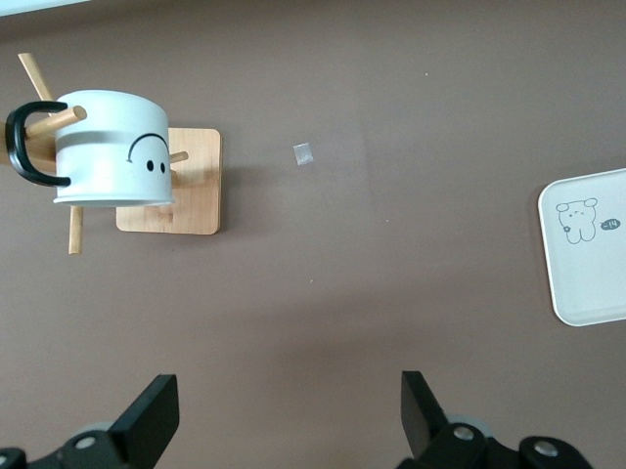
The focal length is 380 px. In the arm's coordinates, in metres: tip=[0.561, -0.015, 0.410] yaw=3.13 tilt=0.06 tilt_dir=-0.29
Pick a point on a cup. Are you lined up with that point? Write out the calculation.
Cup: pixel (111, 153)
Where the gripper would land: (326, 259)
Offset right in the picture ≈ -0.155 m
Offset up in the picture ≈ 0.122 m
Picture right, in the arm's axes = (cos(yaw), sin(yaw)) = (cos(3.13), sin(3.13)) = (-1.000, 0.012)
Picture up, in the arm's axes = (-sin(yaw), cos(yaw)) = (-0.012, -1.000)
Move = offset right × picture right + offset up × picture up = -0.155 × (-1.000, 0.012) + 0.122 × (-0.012, -1.000) = (0.154, -0.124) m
Target = tip + move = (0.561, -0.015) + (0.154, -0.124) = (0.715, -0.139) m
Length of the move = √(0.154² + (-0.124)²) = 0.198 m
Lined up (within 0.02 m)? 0.198 ≥ 0.02, so no
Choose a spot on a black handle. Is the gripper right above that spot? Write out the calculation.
Black handle: pixel (16, 121)
Where the gripper would land: (326, 259)
Offset right in the picture ≈ -0.205 m
Offset up in the picture ≈ 0.142 m
Picture right, in the arm's axes = (cos(yaw), sin(yaw)) = (cos(3.13), sin(3.13)) = (-1.000, 0.012)
Picture up, in the arm's axes = (-sin(yaw), cos(yaw)) = (-0.012, -1.000)
Move = offset right × picture right + offset up × picture up = -0.205 × (-1.000, 0.012) + 0.142 × (-0.012, -1.000) = (0.203, -0.144) m
Target = tip + move = (0.561, -0.015) + (0.203, -0.144) = (0.764, -0.159) m
Length of the move = √(0.203² + (-0.144)²) = 0.249 m
Lined up (within 0.02 m)? 0.249 ≥ 0.02, so no
